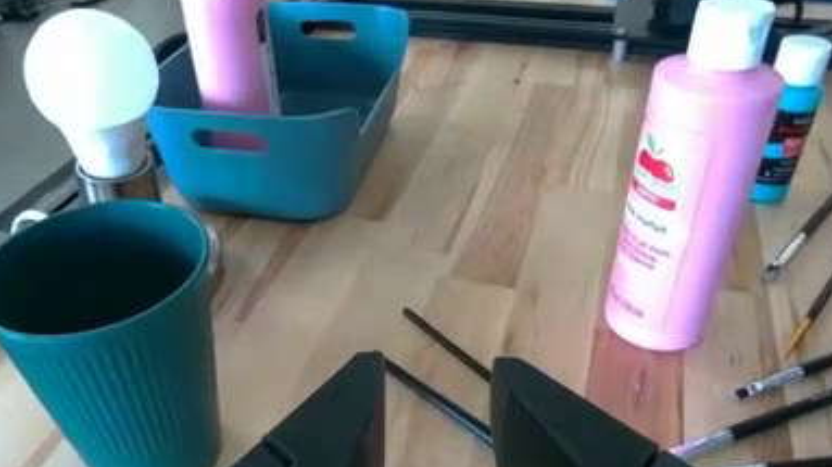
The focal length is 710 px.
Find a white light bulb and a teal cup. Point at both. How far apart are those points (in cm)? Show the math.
White light bulb: pixel (92, 74), depth ≈ 31.0 cm
Teal cup: pixel (92, 289), depth ≈ 28.7 cm
Offset across the image ≈ 9.5 cm
Depth offset = 31.0 − 28.7 = 2.3 cm
Total distance = √(offset across the image² + depth offset²) = √(9.5² + 2.3²) = 9.8 cm
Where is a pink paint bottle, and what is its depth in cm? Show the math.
Location: (713, 90)
Edge pixels: (636, 153), (749, 187)
Span in the image = √((749 − 636)² + (187 − 153)²) = 118 px
Actual span ≈ 4.7 cm
Depth = focal length × actual span ÷ span in the image = 710 × 4.7 ÷ 118 = 28.3 cm
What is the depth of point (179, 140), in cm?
42.4
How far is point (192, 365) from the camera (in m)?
0.258
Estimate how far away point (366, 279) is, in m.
0.404
